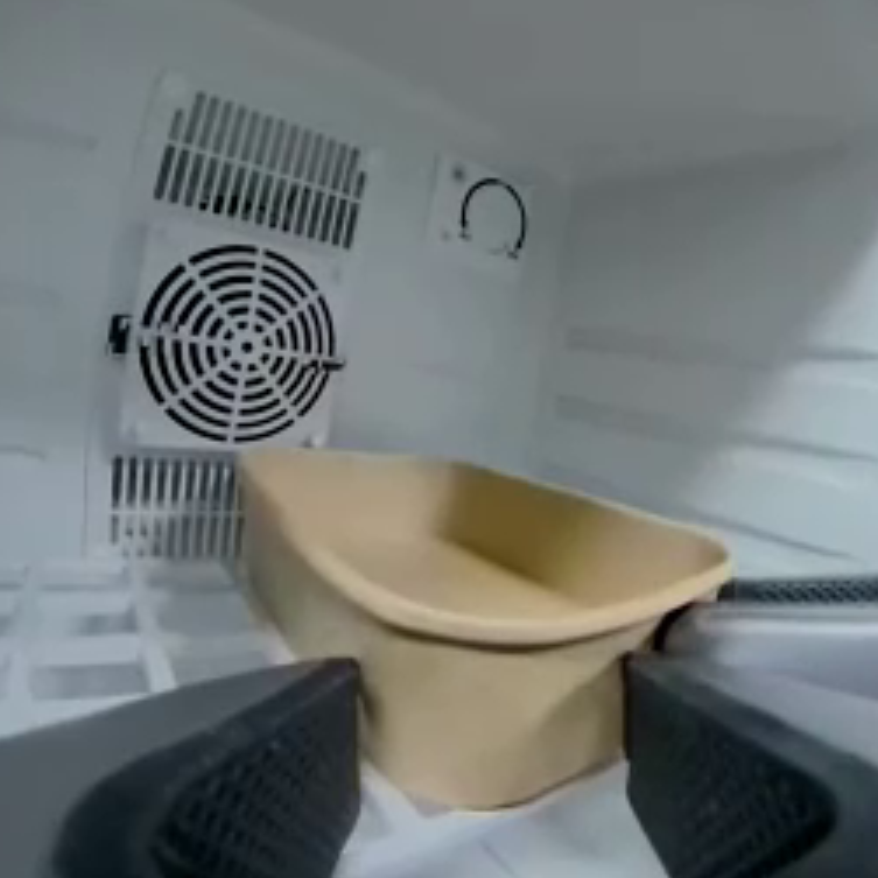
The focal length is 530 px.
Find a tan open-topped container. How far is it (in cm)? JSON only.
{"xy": [491, 652], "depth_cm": 8.3}
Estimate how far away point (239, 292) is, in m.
0.195
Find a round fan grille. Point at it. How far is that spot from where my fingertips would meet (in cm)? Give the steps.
Where the fingertips would meet: at (519, 652), depth: about 11.0 cm
Round fan grille: at (236, 348), depth: about 19.6 cm
Ahead = object depth - fingertip depth = 19.6 - 11.0 = 8.6 cm
Right of the fingertips: about -10.5 cm
Down from the fingertips: about -7.8 cm
Total distance = sqrt(ahead^2 + right^2 + down^2) = sqrt(8.6^2 + (-10.5)^2 + (-7.8)^2) = 15.7 cm
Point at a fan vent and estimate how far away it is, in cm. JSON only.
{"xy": [236, 162], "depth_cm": 19.2}
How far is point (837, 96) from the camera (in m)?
0.167
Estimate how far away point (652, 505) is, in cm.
25.1
